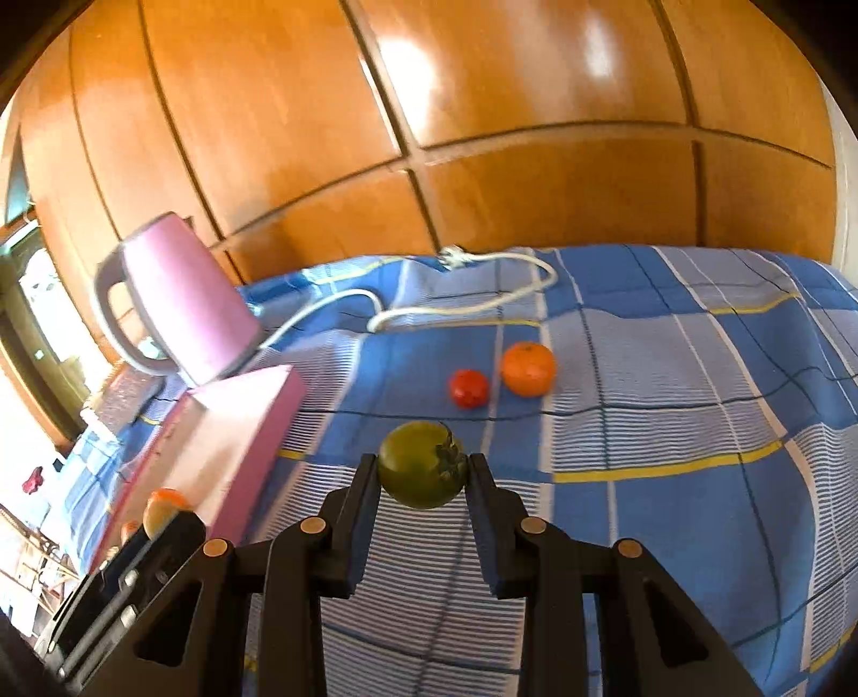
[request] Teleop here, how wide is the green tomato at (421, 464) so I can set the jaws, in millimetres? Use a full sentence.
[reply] Edge to edge, the green tomato at (421, 464) spans 31 mm.
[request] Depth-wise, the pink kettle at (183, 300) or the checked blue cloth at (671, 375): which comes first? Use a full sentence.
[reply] The pink kettle at (183, 300) and the checked blue cloth at (671, 375) differ in depth, and the closer of them is the checked blue cloth.
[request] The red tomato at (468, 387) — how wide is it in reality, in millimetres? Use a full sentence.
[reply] The real width of the red tomato at (468, 387) is roughly 29 mm.
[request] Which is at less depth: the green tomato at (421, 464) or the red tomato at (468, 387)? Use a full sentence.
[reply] Looking at the green tomato at (421, 464) and the red tomato at (468, 387), what sits nearer the lens is the green tomato.
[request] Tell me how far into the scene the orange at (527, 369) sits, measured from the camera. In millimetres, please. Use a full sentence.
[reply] The orange at (527, 369) sits 210 mm from the camera.
